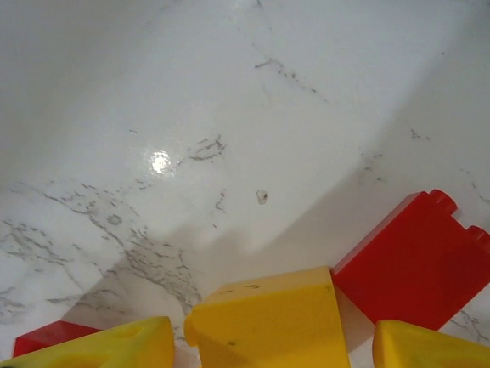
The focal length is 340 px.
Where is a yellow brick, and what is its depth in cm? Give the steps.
Pixel: (260, 314)
Endpoints: (200, 362), (344, 336)
Span in pixels = √((344 − 200)² + (362 − 336)²) = 146 px
Actual span ≈ 3.8 cm
Depth = focal length × actual span ÷ span in pixels = 340 × 3.8 ÷ 146 = 8.8 cm
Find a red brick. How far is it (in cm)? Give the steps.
Pixel: (416, 260)
Endpoints: (367, 317), (462, 227)
Span in pixels = √((462 − 367)² + (317 − 227)²) = 131 px
Actual span ≈ 3.8 cm
Depth = focal length × actual span ÷ span in pixels = 340 × 3.8 ÷ 131 = 9.9 cm
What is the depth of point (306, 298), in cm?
8.5
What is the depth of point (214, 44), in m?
0.123
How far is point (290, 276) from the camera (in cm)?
10.8
